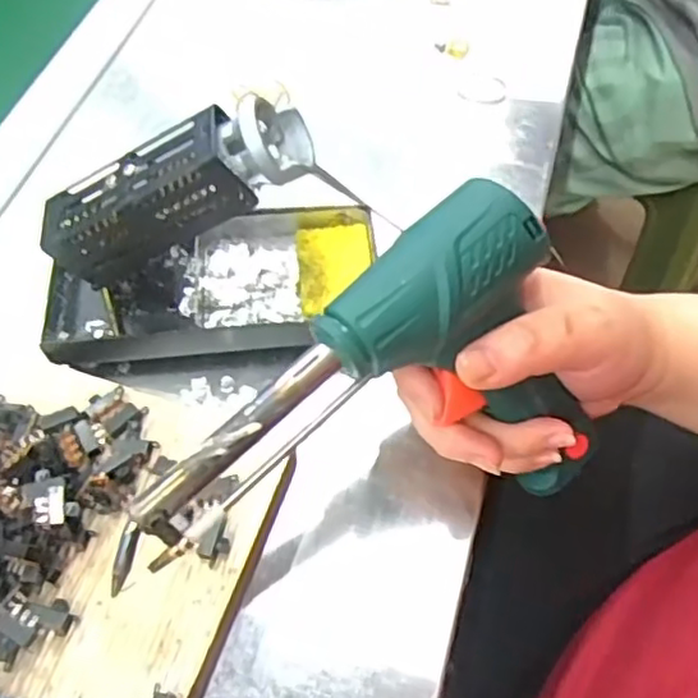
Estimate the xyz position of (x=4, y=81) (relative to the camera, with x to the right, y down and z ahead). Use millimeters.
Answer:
(-548, -426, 1174)

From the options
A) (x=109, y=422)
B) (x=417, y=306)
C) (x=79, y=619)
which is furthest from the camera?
(x=109, y=422)

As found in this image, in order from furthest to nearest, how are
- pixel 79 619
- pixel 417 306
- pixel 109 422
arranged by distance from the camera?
pixel 109 422
pixel 79 619
pixel 417 306

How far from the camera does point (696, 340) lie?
0.33 metres

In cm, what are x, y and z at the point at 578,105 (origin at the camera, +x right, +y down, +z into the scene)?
(22.9, -24.3, 73.7)

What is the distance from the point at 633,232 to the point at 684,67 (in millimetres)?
586

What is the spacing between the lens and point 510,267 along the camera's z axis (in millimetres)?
267

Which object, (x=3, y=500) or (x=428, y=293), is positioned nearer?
(x=428, y=293)

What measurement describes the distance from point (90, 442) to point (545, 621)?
13.18 inches

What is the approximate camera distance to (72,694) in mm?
278

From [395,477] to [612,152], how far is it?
49.8 centimetres

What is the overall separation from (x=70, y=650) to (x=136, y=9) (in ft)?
1.44

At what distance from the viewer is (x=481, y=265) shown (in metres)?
0.26

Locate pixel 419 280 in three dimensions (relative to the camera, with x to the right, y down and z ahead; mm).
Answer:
(25, -24, 256)

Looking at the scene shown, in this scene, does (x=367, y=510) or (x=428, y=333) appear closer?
(x=428, y=333)

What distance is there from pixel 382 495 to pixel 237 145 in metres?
0.19

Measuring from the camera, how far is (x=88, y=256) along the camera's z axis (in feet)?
1.08

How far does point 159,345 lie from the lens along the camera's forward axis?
359mm

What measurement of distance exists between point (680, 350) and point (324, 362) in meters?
0.17

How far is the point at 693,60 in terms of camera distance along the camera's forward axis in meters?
0.69

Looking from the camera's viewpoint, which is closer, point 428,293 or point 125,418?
point 428,293

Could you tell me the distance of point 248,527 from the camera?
0.31 meters

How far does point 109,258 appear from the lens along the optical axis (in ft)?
1.10
